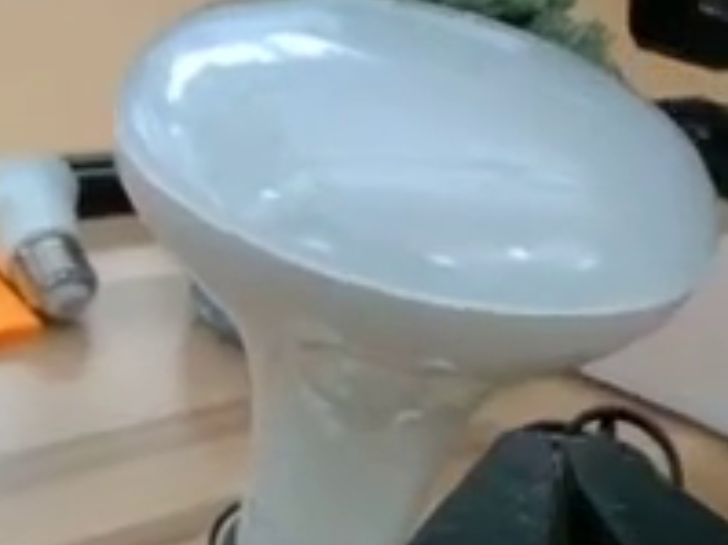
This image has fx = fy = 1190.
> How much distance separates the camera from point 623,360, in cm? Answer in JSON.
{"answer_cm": 45.9}
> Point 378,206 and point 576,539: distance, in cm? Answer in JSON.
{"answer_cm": 8.2}
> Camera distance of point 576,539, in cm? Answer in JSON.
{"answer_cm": 8.7}
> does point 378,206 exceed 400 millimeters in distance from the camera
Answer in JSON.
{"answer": false}
